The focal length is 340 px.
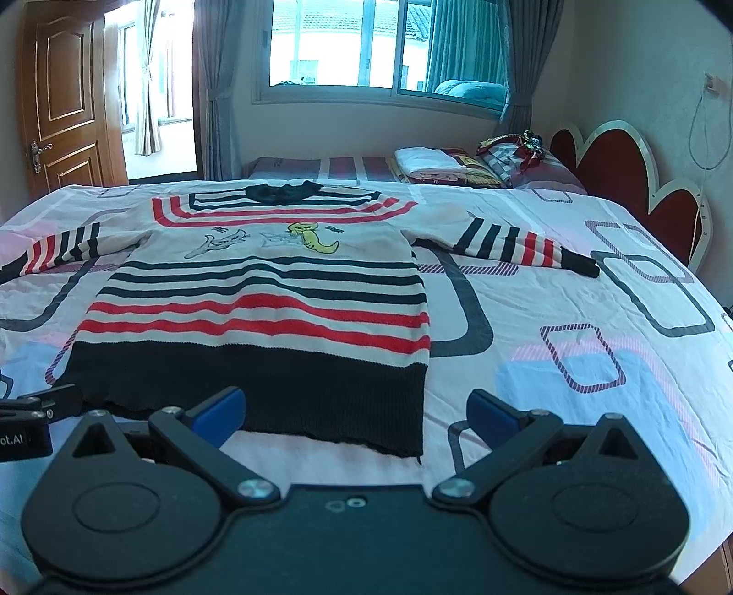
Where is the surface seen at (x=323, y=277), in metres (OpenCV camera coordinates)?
(-0.050, -0.046, 0.422)

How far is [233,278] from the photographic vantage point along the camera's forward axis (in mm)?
408

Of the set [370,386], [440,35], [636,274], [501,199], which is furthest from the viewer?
[440,35]

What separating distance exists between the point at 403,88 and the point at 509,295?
1989mm

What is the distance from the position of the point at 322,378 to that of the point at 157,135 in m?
3.813

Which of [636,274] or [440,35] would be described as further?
[440,35]

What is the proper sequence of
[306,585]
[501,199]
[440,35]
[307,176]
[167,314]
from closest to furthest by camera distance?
[306,585] → [167,314] → [501,199] → [307,176] → [440,35]

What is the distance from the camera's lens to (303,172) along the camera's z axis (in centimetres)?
170.0

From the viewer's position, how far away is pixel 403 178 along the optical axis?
163.9 cm

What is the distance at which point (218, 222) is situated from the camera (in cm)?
54.1

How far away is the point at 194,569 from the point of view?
1.49 inches

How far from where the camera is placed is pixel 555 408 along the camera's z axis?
0.948 ft

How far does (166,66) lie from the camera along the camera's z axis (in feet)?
7.638

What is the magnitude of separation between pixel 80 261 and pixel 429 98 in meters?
2.106

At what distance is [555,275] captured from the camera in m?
0.486

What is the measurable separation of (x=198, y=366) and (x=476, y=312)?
0.317 metres

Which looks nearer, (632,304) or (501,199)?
(632,304)

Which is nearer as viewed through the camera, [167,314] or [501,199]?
[167,314]

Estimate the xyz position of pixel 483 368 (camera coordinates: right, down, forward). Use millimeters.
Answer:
(121, 55, 328)

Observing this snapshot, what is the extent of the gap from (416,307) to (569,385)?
19.5 centimetres

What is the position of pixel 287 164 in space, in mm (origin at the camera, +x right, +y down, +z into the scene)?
(-433, -854, 1798)

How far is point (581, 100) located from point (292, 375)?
239.5 cm

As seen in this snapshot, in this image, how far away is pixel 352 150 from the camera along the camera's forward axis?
1975 mm
